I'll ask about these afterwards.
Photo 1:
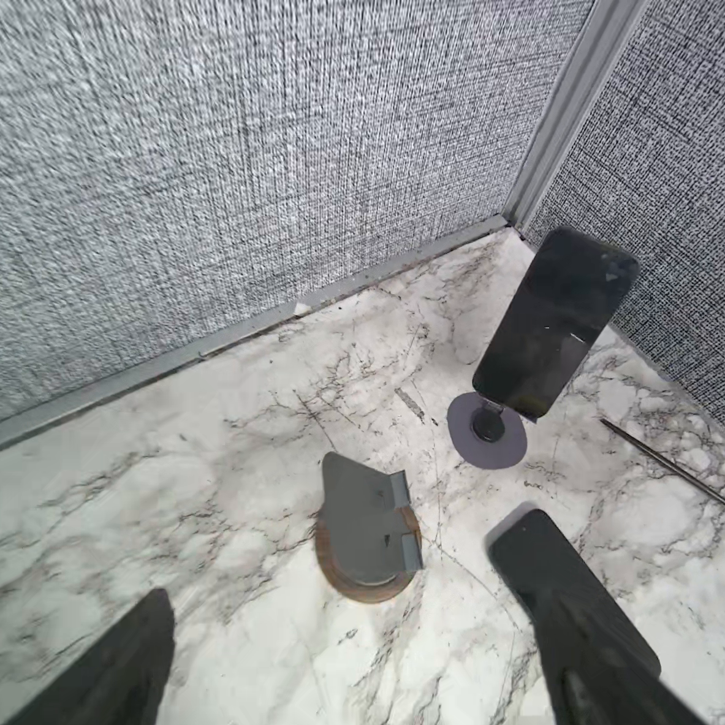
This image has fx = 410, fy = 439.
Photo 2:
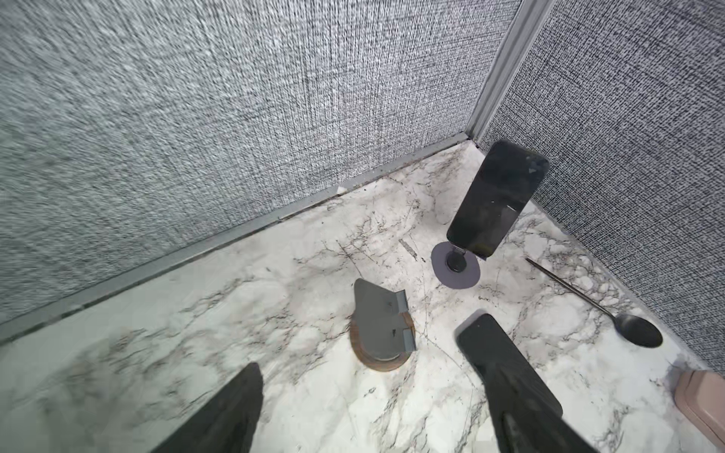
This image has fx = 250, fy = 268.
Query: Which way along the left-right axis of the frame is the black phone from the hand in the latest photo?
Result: Right
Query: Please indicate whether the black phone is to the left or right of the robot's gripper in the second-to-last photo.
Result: Right
